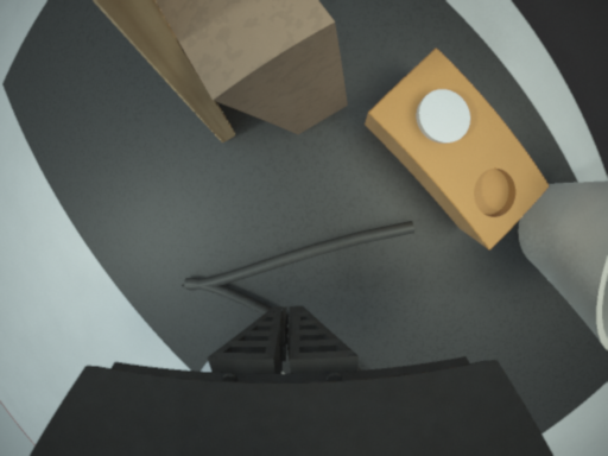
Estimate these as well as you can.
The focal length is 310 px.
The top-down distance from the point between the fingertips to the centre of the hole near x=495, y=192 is 10.7 cm.
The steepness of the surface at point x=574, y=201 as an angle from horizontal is 83°.
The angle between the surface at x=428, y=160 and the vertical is 89°.
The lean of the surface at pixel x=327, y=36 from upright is 0°.
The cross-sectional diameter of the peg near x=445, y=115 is 2.1 cm.
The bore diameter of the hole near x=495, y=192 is 2.1 cm.
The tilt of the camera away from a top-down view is 15°.
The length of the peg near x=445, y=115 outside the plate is 0.6 cm.
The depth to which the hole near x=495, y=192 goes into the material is 0.7 cm.
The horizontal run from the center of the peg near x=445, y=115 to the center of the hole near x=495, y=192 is 3.9 cm.
